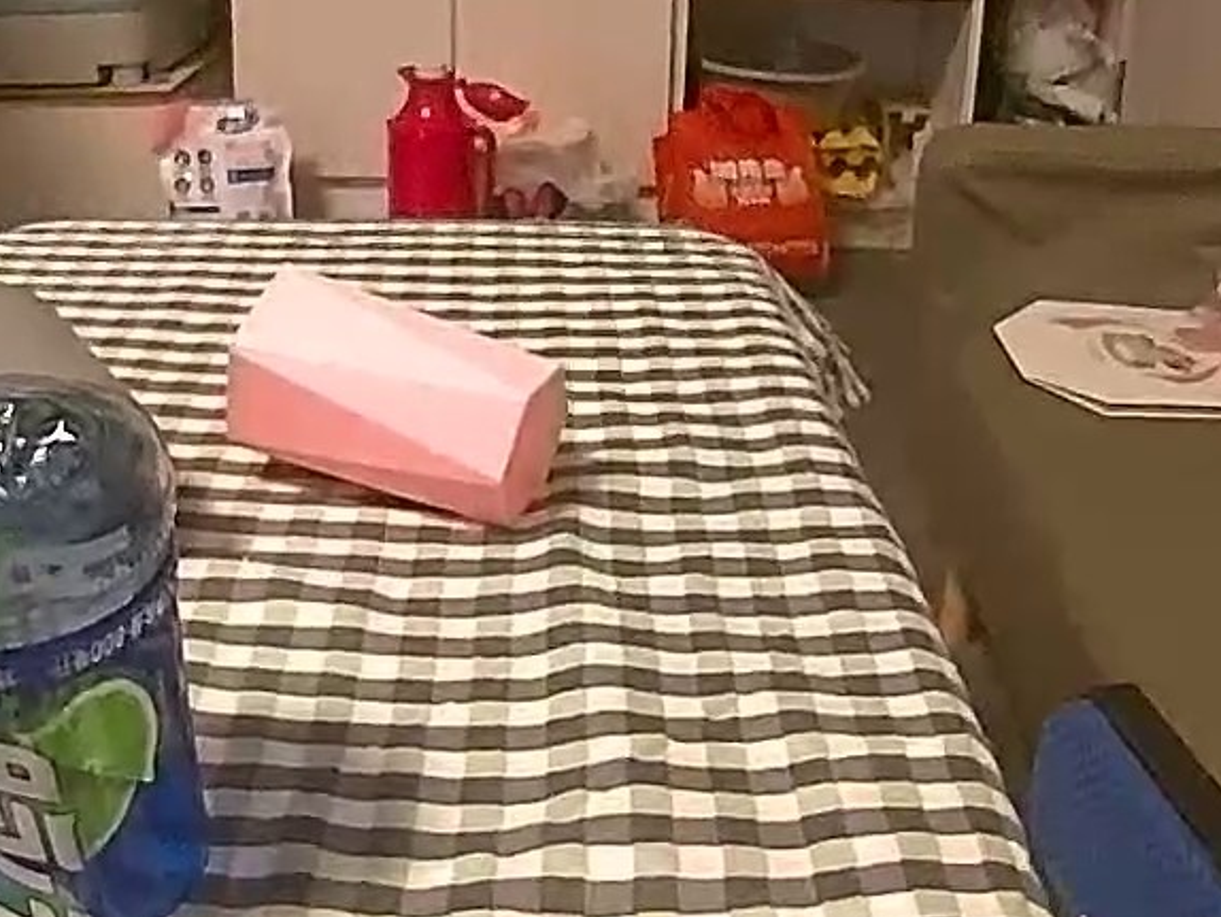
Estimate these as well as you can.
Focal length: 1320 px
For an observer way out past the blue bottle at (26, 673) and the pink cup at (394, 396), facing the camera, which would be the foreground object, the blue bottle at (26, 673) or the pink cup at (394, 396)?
The pink cup
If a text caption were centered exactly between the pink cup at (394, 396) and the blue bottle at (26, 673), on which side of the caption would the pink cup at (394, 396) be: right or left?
Right
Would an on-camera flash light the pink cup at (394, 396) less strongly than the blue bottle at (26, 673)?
Yes
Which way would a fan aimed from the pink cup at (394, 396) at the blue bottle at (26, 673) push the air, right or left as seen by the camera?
Left
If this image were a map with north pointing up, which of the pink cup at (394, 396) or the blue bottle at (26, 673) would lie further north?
The pink cup
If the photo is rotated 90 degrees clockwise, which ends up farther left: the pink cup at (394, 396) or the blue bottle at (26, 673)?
The blue bottle
